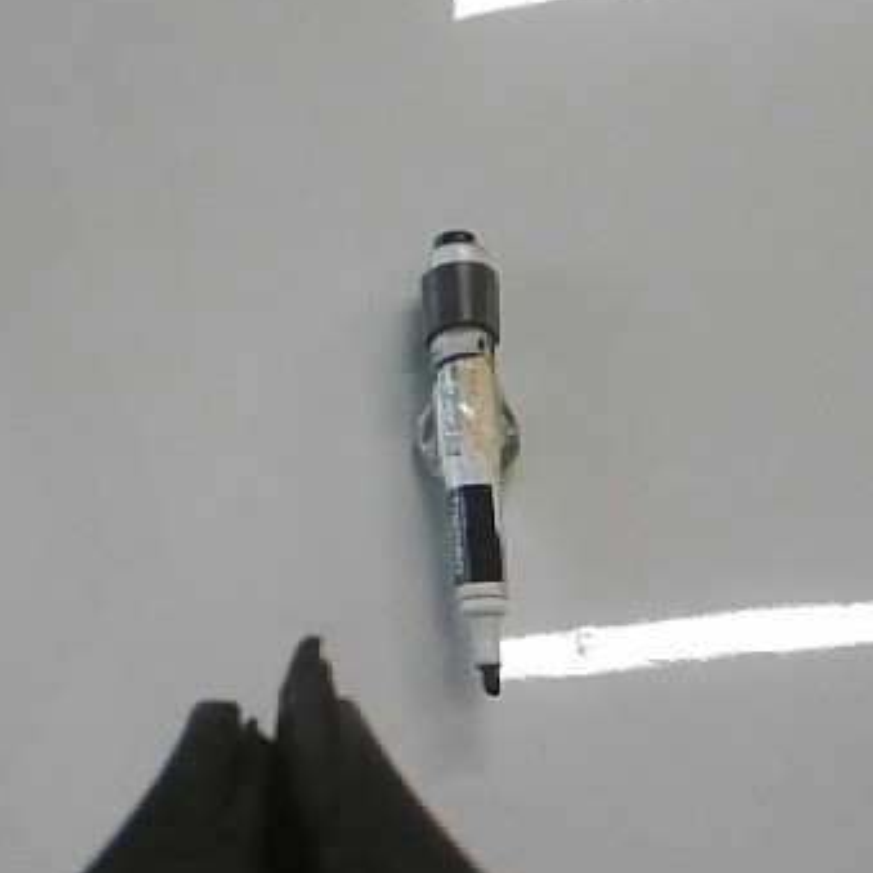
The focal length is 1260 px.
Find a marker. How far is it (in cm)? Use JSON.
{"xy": [464, 431], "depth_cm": 35.7}
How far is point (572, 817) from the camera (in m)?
0.36
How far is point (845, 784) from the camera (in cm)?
35.3
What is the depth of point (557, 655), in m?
0.37
